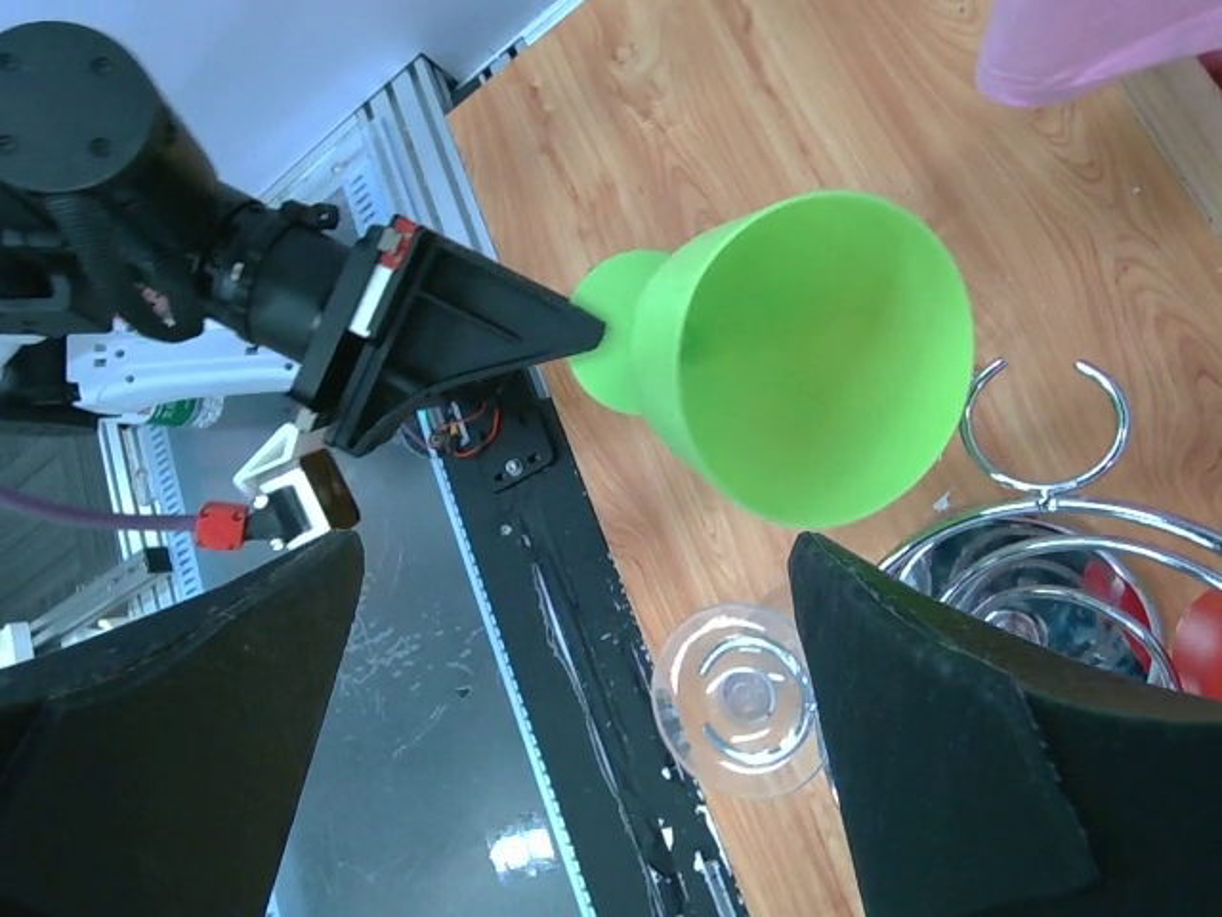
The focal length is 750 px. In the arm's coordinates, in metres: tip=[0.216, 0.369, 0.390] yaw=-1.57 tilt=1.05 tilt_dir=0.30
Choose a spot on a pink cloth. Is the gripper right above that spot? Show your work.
Pink cloth: pixel (1051, 52)
Going straight down, the gripper lands at: (858, 541)
Gap right in the picture ≈ 0.104 m
Gap up in the picture ≈ 0.181 m
Picture right, in the arm's axes = (cos(yaw), sin(yaw)) = (cos(-1.57), sin(-1.57)) = (0.001, -1.000)
Picture up, in the arm's axes = (-sin(yaw), cos(yaw)) = (1.000, 0.001)
Move = gap right × picture right + gap up × picture up = 0.104 × (0.001, -1.000) + 0.181 × (1.000, 0.001) = (0.181, -0.104) m
Goal = tip + move = (0.216, 0.369) + (0.181, -0.104) = (0.397, 0.265) m
Length of the move = √(0.181² + (-0.104)²) = 0.209 m
Lined up (within 0.02 m)? 0.209 ≥ 0.02, so no
